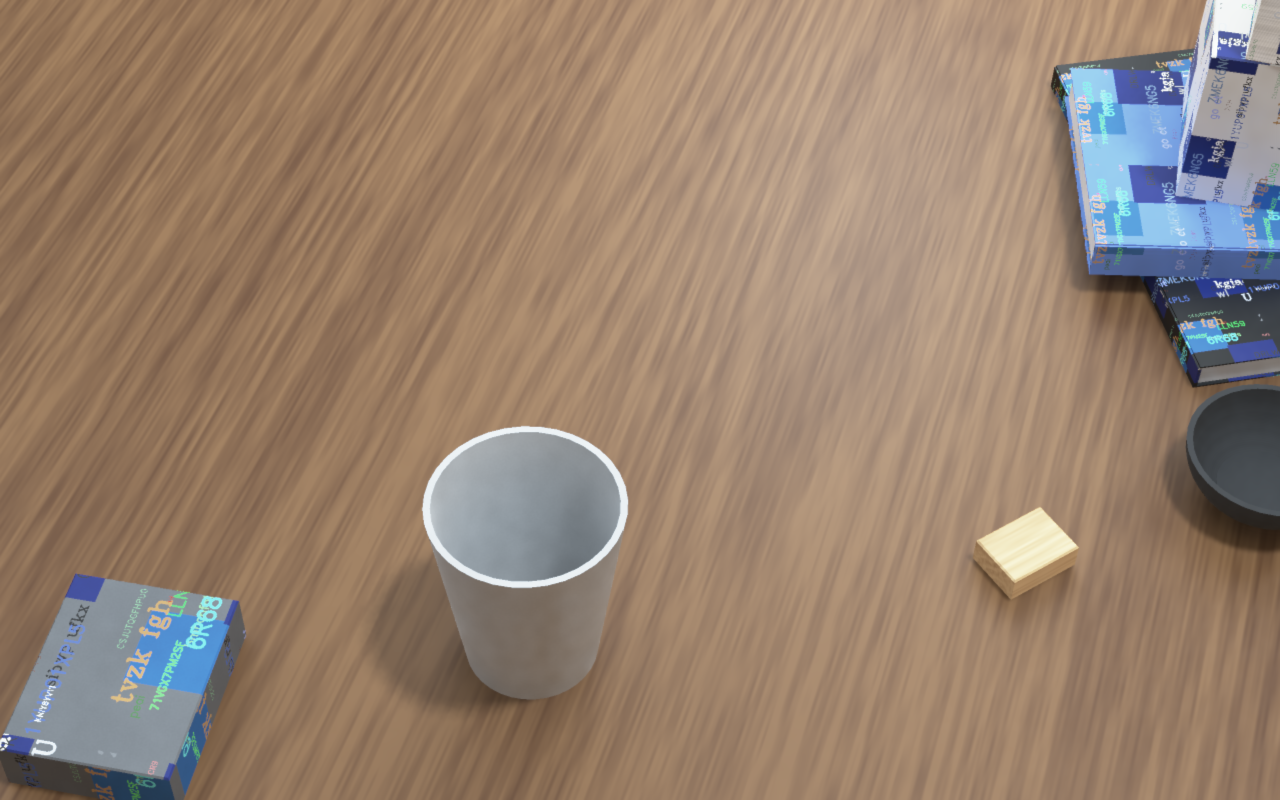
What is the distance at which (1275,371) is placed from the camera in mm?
1132

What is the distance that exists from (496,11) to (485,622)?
490 mm

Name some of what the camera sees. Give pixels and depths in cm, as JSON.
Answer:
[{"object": "cup", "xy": [527, 534], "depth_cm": 101.1}, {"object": "box", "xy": [123, 691], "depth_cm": 96.8}]

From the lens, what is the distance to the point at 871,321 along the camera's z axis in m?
1.154

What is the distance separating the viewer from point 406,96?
1.265m

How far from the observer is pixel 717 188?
1.218m

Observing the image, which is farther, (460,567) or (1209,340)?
(1209,340)

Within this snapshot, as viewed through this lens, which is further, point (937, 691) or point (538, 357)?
point (538, 357)

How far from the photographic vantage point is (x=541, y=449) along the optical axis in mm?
975

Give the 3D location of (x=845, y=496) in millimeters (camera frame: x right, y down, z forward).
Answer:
(99, 47, 1078)

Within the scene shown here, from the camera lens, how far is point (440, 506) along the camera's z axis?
0.959 meters

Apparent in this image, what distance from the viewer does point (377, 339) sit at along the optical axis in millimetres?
1143

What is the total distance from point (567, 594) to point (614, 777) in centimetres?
9.7

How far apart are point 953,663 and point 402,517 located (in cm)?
26.9

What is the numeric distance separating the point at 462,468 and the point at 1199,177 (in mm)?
434

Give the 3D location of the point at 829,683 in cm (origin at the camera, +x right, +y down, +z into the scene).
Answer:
(8.5, 12.8, 100.7)

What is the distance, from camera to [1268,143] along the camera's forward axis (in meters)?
1.125

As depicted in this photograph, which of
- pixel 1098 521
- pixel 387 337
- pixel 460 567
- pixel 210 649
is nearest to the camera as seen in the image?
pixel 460 567
